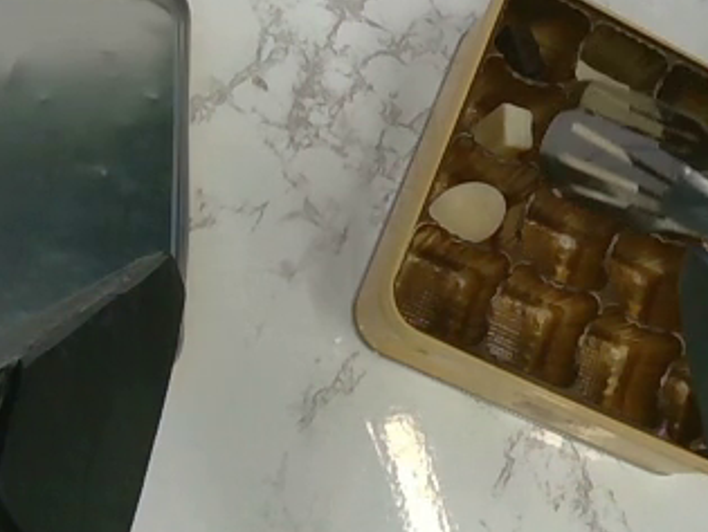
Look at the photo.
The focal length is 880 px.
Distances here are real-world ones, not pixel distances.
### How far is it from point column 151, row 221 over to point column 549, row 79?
Approx. 0.193m.

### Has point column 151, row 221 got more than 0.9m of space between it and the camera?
No.

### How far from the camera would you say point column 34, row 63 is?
Approx. 0.384m.

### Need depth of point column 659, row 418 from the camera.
Approx. 0.384m.

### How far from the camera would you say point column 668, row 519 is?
Approx. 0.413m.

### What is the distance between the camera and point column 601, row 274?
Approx. 0.396m.

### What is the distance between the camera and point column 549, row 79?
Approx. 0.407m.

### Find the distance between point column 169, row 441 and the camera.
Approx. 0.369m.

